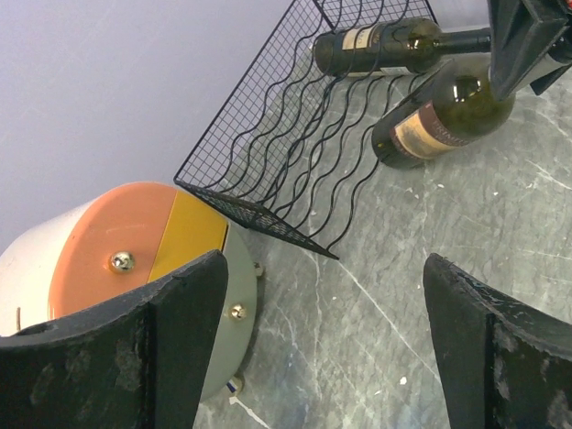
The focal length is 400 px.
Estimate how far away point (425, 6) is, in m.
0.592
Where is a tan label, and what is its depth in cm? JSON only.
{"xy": [357, 39], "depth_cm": 59.2}
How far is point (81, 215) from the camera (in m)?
0.364
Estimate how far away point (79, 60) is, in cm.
54.9
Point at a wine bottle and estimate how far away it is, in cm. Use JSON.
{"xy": [400, 48], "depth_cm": 55.0}
